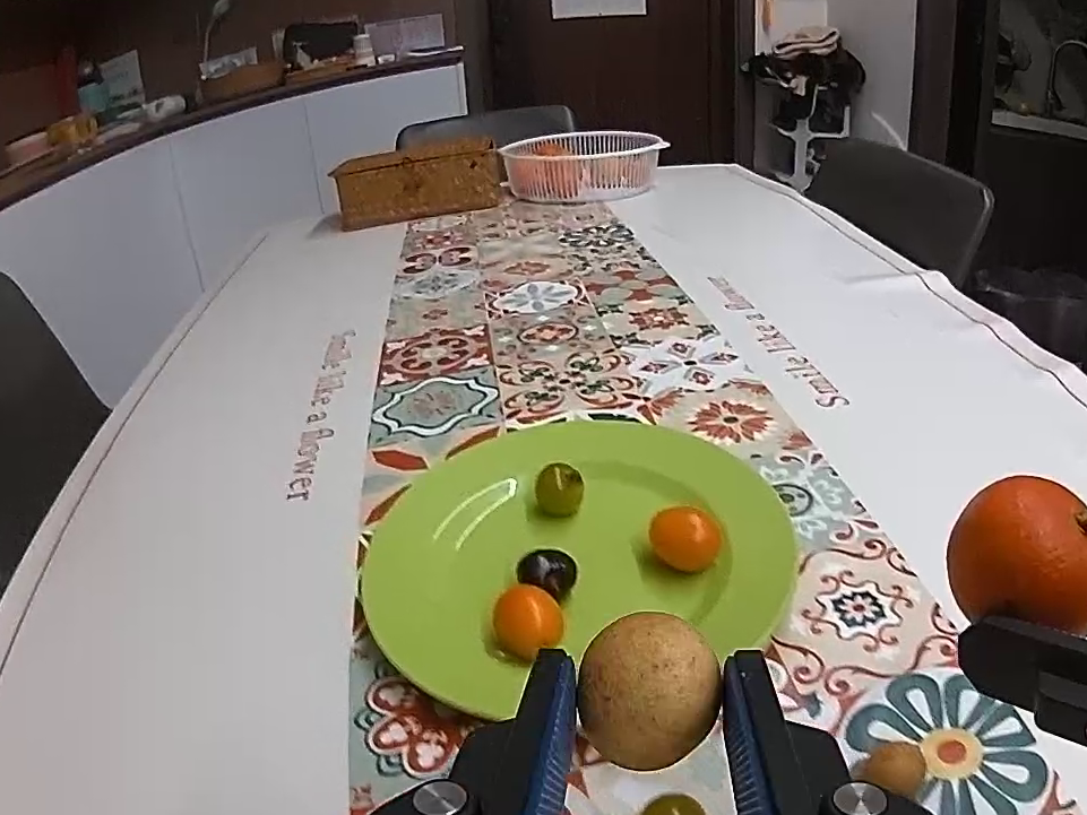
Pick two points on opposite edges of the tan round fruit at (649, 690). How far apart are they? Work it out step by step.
Actual size ≈ 2.9 cm
Edge pixels: (649, 612), (649, 771)
Apparent size = 771 − 612 = 159 px
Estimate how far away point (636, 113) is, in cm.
222.2
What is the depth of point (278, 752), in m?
0.265
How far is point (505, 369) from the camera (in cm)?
54.1
